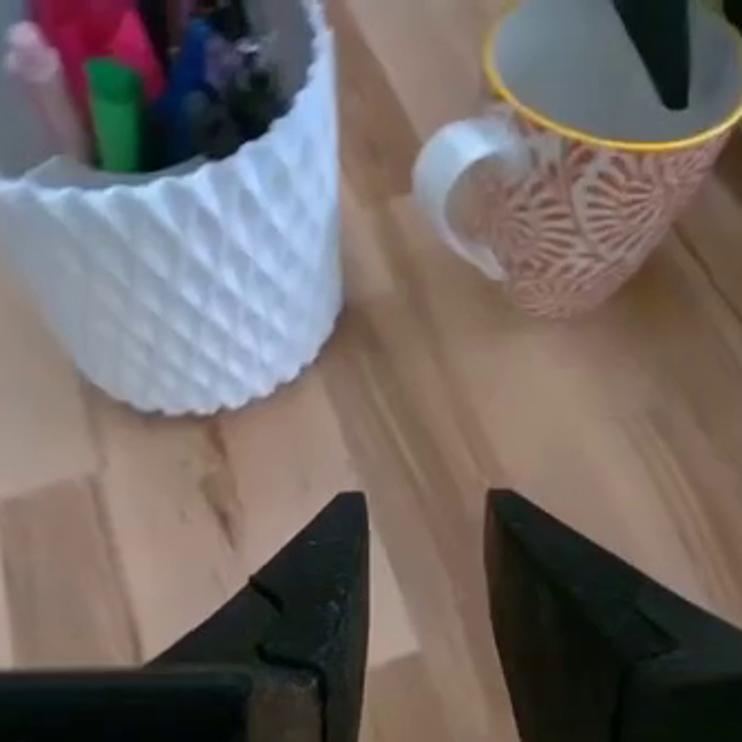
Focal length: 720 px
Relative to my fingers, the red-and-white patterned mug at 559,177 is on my right.
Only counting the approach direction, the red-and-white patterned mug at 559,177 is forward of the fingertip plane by 138 mm.
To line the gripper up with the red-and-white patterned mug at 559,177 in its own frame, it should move 50 mm to the right and 42 mm up.
